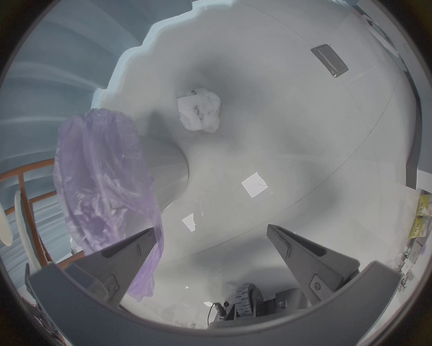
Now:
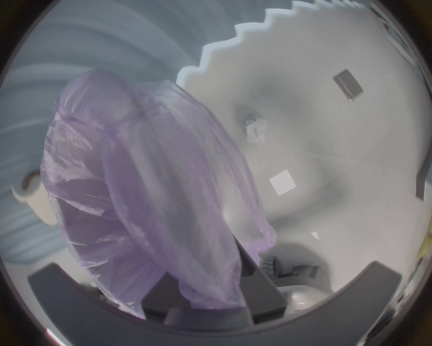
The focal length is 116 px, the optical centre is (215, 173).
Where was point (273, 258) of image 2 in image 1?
[249, 287]
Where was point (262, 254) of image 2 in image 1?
[233, 283]
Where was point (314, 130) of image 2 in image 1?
[292, 109]
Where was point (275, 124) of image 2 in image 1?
[233, 102]
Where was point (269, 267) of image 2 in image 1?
[244, 302]
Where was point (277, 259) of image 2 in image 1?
[255, 287]
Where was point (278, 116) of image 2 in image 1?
[237, 91]
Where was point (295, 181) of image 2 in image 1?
[270, 187]
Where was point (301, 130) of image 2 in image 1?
[273, 109]
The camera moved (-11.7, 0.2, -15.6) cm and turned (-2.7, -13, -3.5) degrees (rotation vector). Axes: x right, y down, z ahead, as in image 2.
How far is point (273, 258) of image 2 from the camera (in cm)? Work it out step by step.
In image 1: (249, 287)
Lens distortion: too large to triangulate
Depth by eye ≈ 44.6 cm
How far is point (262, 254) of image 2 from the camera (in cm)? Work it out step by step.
In image 1: (233, 283)
Lens distortion: too large to triangulate
Depth by eye ≈ 51.3 cm
